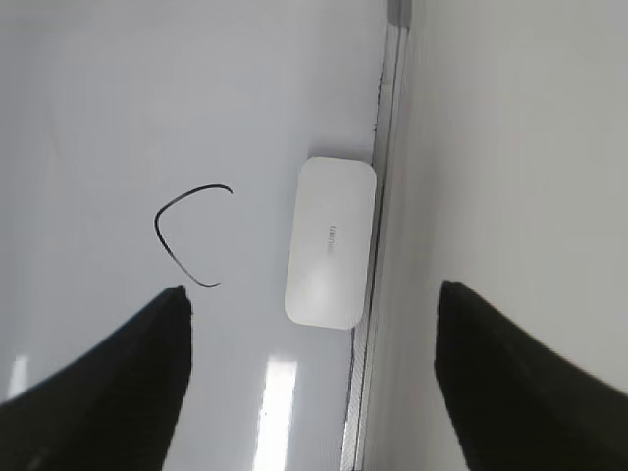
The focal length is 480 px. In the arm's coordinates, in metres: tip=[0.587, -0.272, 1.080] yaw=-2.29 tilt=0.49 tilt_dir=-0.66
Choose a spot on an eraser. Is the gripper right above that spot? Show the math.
Eraser: at (331, 243)
Spot straight below the gripper: (315, 269)
Gap right in the picture ≈ 0.013 m
Gap up in the picture ≈ 0.021 m
Picture right, in the arm's axes = (cos(yaw), sin(yaw)) = (cos(-2.29), sin(-2.29)) = (-0.659, -0.752)
Picture up, in the arm's axes = (-sin(yaw), cos(yaw)) = (0.752, -0.659)
Move = gap right * picture right + gap up * picture up = 0.013 * (-0.659, -0.752) + 0.021 * (0.752, -0.659) = (0.007, -0.024) m
Target = tip + move = (0.587, -0.272) + (0.007, -0.024) = (0.594, -0.296) m
Distance to move = sqrt(0.007^2 + (-0.024)^2) = 0.025 m
Lined up (within 0.02 m)? 0.025 >= 0.02, so no
